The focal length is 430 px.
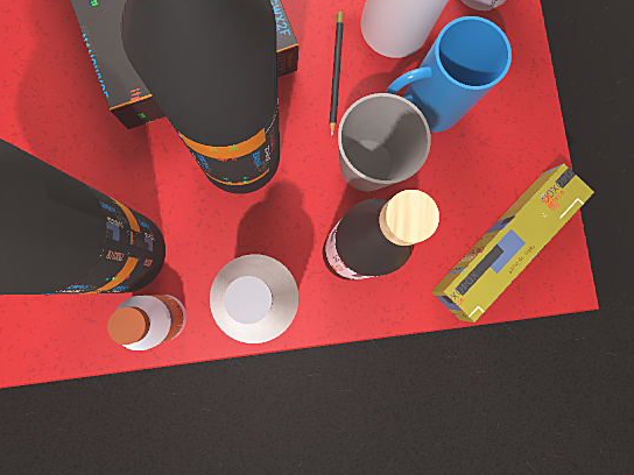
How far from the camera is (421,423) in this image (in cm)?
122.6

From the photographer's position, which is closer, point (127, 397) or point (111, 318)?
point (111, 318)

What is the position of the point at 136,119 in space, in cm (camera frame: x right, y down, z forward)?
(-19.2, -12.6, 45.5)

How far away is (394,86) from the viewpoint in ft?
1.376

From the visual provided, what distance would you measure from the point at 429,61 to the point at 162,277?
0.343 meters

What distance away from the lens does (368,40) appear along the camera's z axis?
0.497 m

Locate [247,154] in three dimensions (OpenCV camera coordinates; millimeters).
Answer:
(-56, -67, 348)

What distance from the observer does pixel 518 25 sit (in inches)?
20.51

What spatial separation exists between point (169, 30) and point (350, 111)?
22.0cm

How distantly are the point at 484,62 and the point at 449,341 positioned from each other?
0.974 meters

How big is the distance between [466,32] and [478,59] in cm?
3.7

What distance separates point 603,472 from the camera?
124.9 centimetres

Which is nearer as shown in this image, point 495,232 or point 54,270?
point 54,270

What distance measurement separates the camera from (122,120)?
44.6cm

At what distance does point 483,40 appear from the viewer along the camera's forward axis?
42.3 centimetres

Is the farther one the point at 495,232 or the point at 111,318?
the point at 495,232

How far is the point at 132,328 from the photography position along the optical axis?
341mm
